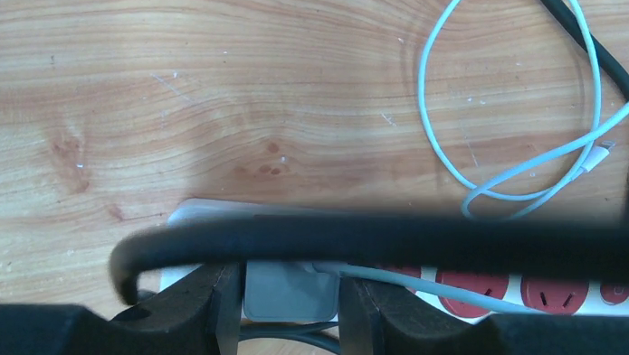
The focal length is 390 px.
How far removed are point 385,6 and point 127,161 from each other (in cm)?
14.7

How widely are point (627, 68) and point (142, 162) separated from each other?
27.3 centimetres

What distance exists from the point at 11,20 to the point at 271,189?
135mm

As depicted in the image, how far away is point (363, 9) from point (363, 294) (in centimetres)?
15.4

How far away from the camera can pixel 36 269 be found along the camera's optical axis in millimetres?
166

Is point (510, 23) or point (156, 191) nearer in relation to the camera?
point (156, 191)

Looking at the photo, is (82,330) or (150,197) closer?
(82,330)

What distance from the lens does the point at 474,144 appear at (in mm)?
214

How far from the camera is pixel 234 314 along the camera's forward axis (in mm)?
113

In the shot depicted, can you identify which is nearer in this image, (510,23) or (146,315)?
(146,315)

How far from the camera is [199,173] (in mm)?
182

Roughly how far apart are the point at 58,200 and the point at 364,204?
0.472 feet

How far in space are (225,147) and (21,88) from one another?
0.300 ft

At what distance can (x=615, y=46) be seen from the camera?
23.4cm

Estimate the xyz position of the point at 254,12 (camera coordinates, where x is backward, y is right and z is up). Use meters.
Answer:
(-0.187, -0.029, 0.078)

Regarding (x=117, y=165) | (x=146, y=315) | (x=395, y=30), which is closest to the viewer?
(x=146, y=315)

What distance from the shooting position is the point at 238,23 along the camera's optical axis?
0.185 metres

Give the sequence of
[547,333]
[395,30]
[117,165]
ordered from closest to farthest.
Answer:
1. [547,333]
2. [117,165]
3. [395,30]

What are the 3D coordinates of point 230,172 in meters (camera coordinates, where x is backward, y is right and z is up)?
(-0.185, -0.040, 0.002)

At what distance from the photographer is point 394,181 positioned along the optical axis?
204 millimetres

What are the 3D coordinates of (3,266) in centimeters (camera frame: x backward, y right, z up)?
(-16.3, -13.8, -3.9)

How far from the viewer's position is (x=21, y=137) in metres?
0.164

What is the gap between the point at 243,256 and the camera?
121mm
